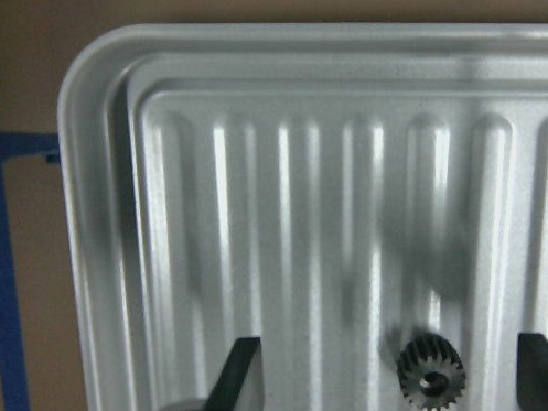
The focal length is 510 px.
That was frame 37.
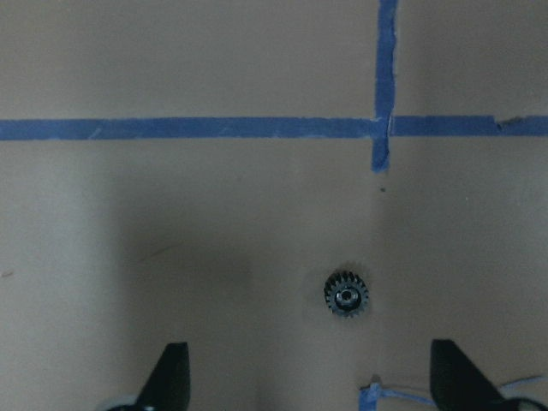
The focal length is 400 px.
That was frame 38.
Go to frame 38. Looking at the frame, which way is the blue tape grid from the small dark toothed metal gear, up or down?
Up

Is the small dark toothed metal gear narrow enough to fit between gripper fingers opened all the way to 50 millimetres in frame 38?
Yep

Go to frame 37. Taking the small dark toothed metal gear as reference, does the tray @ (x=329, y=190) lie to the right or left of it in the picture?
Left

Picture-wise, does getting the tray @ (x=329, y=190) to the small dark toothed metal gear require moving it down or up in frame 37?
Down

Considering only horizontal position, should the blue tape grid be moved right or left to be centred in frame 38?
Left

